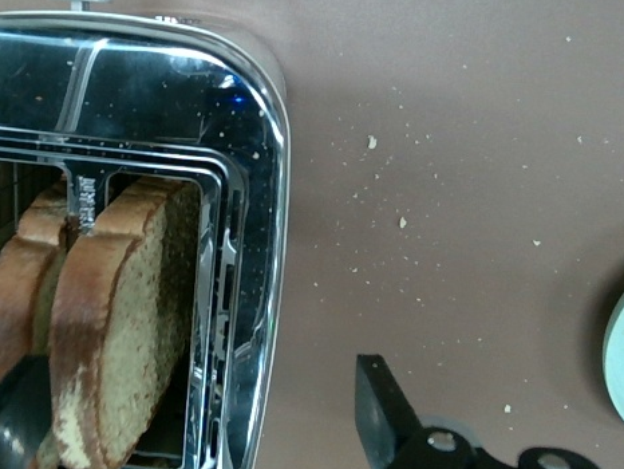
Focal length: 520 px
After mirroring the image left-to-right, on which side of the gripper, right or left, would the toaster seen at (28,99) sit?
(A) right
(B) left
A
Is a small rightward camera yaw a good way to centre the toaster seen at (28,99)?
(A) yes
(B) no
B
